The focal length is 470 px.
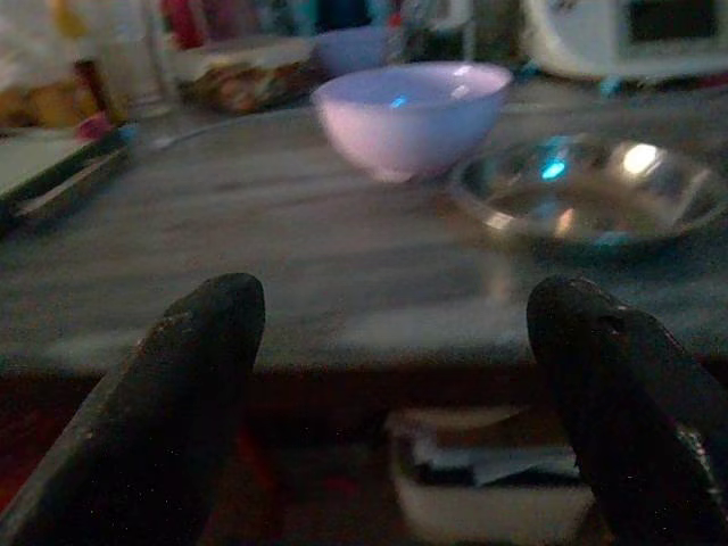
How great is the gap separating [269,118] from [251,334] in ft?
1.62

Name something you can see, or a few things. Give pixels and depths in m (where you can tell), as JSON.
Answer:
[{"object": "purple bowl", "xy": [412, 114]}, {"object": "dish", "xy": [593, 188], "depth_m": 0.299}]

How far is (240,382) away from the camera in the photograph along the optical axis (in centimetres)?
8.5

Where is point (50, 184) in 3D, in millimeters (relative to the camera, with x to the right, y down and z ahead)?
(-282, -78, 408)

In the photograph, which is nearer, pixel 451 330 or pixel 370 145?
pixel 451 330

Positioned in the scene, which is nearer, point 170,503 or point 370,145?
point 170,503

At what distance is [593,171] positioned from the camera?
0.993 ft

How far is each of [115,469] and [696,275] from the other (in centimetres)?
26.5

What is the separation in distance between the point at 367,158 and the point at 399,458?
0.54 metres

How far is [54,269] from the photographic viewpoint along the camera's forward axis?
0.30m

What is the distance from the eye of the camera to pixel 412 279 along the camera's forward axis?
0.26 m

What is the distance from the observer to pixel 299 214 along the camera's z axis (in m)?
0.34

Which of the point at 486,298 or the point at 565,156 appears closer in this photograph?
the point at 486,298

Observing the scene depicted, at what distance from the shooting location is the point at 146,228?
33.9 cm

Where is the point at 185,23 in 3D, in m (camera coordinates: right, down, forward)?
(-0.229, -0.313, 0.578)

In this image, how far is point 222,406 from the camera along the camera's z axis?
2.97 inches

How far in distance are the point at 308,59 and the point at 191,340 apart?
0.61 metres

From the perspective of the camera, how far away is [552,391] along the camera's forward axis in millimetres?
90
